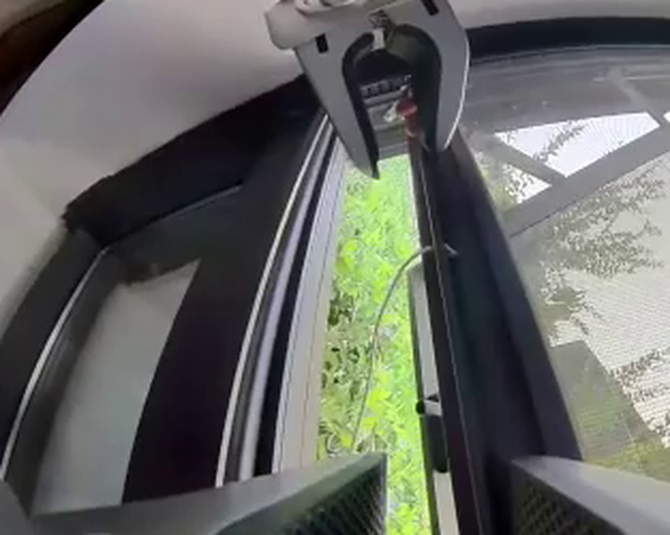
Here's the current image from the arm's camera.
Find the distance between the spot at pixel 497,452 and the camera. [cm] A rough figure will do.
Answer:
Somewhere near 9 centimetres.
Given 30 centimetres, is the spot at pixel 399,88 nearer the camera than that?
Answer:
No
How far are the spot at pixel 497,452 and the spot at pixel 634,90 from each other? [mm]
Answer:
They're about 582 millimetres apart.
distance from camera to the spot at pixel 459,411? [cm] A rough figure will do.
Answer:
Looks like 10 centimetres.
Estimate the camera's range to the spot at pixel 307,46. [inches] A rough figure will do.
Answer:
The camera is 7 inches from the spot at pixel 307,46.
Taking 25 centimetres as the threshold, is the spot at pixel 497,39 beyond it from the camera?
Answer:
Yes
